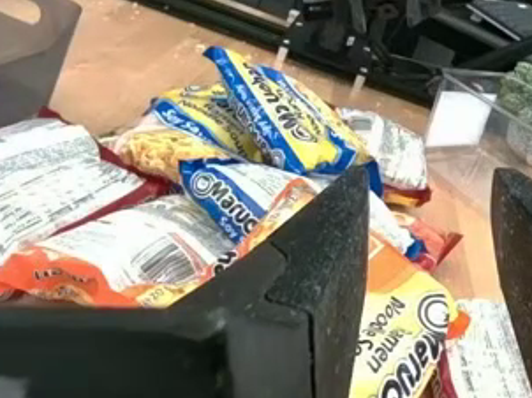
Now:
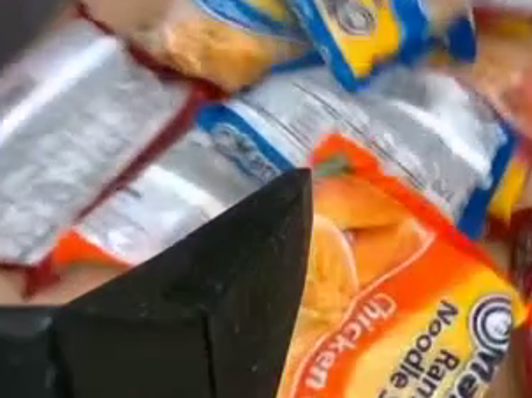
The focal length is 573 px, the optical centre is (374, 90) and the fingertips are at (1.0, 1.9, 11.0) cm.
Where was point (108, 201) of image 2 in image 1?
[73, 228]
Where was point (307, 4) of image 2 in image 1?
[265, 123]
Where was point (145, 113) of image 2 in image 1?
[111, 180]
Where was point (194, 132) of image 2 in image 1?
[154, 201]
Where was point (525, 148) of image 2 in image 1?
[426, 255]
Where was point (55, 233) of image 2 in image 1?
[3, 253]
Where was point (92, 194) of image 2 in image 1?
[52, 228]
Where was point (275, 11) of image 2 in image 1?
[224, 137]
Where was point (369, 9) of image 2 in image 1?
[312, 133]
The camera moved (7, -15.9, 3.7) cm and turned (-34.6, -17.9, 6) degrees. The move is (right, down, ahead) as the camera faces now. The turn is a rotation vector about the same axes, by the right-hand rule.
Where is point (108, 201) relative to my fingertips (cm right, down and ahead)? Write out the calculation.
Match in image 1: (73, 228)
Lens distortion: small
Without the rotation = (73, 228) rotated by (34.6, 17.9, -6) degrees = (270, -108)
Parallax in y = -108 - 201 = -309 px
Pixels from centre = -108 - 90 = -198 px
Depth = (focal length × move down - pixels from centre × move ahead) / parallax = (573 × (-15.9) - (-198) × 3.7) / (-309) = (-9110.7 - (-732.6)) / (-309) = -8378.1 / (-309) = 27.1 cm
Right of the camera = (x - centre x) × depth / focal length = (108 - 374) × 27.1 / 573 = -12.6 cm
Down from the camera = (y - centre y) × depth / focal length = (201 - 90) × 27.1 / 573 = 5.2 cm
Offset = (right, down, depth) - fingertips = (-12.6, 5.2, 27.1) - (1.0, 1.9, 11.0) = (-13.6, 3.3, 16.1) cm
Between the fingers? no
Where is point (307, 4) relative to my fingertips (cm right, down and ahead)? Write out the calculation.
Match in image 1: (265, 123)
Lens distortion: small
Without the rotation = (265, 123) rotated by (34.6, 17.9, -6) degrees = (432, -256)
Parallax in y = -256 - 4 = -260 px
Pixels from centre = -256 - 90 = -346 px
Depth = (focal length × move down - pixels from centre × move ahead) / parallax = (573 × (-15.9) - (-346) × 3.7) / (-260) = (-9110.7 - (-1280.2)) / (-260) = -7830.5 / (-260) = 30.1 cm
Right of the camera = (x - centre x) × depth / focal length = (307 - 374) × 30.1 / 573 = -3.5 cm
Down from the camera = (y - centre y) × depth / focal length = (4 - 90) × 30.1 / 573 = -4.5 cm
Offset = (right, down, depth) - fingertips = (-3.5, -4.5, 30.1) - (1.0, 1.9, 11.0) = (-4.5, -6.4, 19.1) cm
Between the fingers? no
